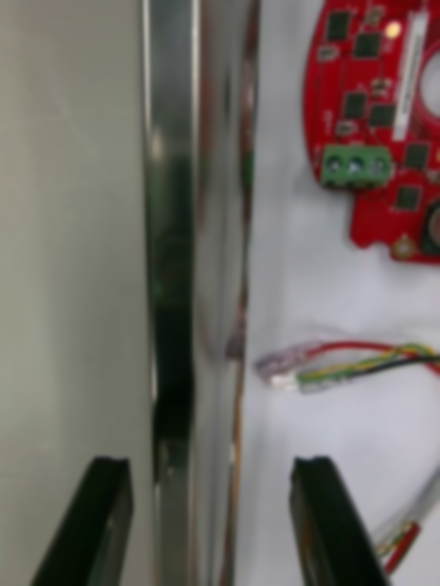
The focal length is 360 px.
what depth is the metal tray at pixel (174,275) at About 8.3 cm.
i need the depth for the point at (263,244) About 10.9 cm.
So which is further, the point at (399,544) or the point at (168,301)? The point at (399,544), by depth.
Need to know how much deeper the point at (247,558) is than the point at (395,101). About 5.8 cm.
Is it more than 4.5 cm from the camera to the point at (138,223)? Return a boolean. True
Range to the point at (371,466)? 12.9 cm, roughly.
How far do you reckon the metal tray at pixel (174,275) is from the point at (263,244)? roughly 3.7 cm
